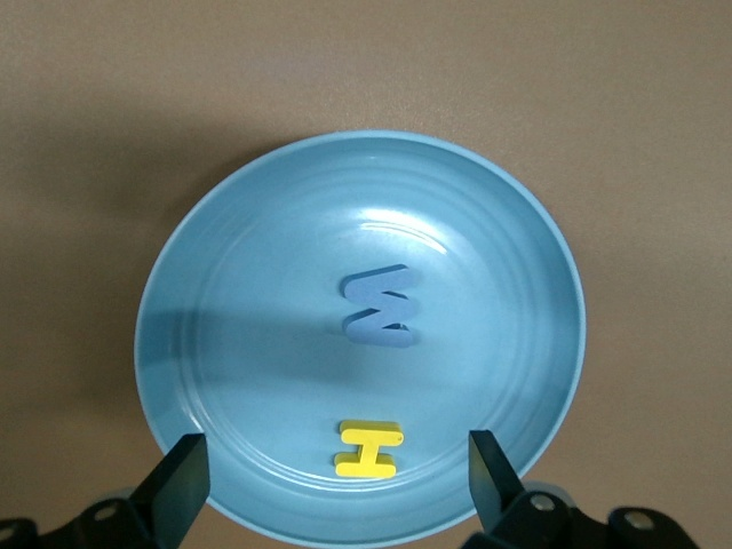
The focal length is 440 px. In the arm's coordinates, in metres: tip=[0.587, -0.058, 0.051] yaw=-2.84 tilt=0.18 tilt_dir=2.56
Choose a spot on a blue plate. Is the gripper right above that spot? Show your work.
Blue plate: pixel (247, 360)
Going straight down, the gripper lands at: (332, 373)
Error right in the image ≈ -0.040 m
Error up in the image ≈ 0.010 m
Image right, in the arm's axes = (cos(yaw), sin(yaw)) = (cos(-2.84), sin(-2.84)) = (-0.955, -0.297)
Image up, in the arm's axes = (-sin(yaw), cos(yaw)) = (0.297, -0.955)
Move = error right × image right + error up × image up = -0.040 × (-0.955, -0.297) + 0.010 × (0.297, -0.955) = (0.041, 0.002) m
Goal = tip + move = (0.587, -0.058) + (0.041, 0.002) = (0.628, -0.056) m
Length of the move = √(0.041² + 0.002²) = 0.041 m
Lined up (within 0.02 m)? 0.041 ≥ 0.02, so no
